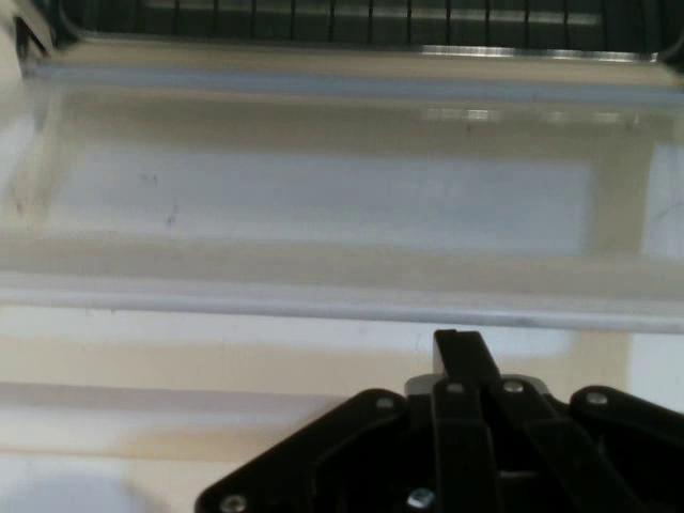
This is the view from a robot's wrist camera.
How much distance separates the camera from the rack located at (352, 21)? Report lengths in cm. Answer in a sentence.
That's 37.5 centimeters.

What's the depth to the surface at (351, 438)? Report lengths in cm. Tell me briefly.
About 11.9 centimeters from the camera.

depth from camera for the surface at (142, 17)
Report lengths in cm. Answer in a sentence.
It's 37.8 centimeters away.

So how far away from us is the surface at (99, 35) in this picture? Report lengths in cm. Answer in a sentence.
That's 37.5 centimeters.

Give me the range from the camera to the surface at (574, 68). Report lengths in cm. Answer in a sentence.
It's 37.6 centimeters away.

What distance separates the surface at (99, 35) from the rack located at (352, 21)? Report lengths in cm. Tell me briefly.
About 14.5 centimeters.

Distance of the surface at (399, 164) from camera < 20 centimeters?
No

